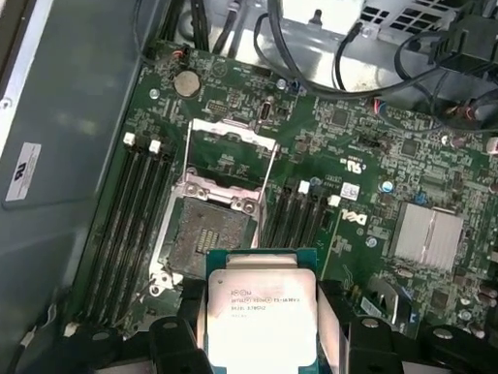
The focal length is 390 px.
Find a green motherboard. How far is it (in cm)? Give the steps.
Pixel: (395, 206)
Edge pixels: (106, 177), (485, 281)
Apparent size = √((485 − 106)² + (281 − 177)²) = 393 px
True size ≈ 30.2 cm
Depth = focal length × true size ÷ apparent size = 390 × 30.2 ÷ 393 = 30.0 cm
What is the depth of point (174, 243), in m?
0.294
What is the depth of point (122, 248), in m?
0.297
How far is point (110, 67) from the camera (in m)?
0.258
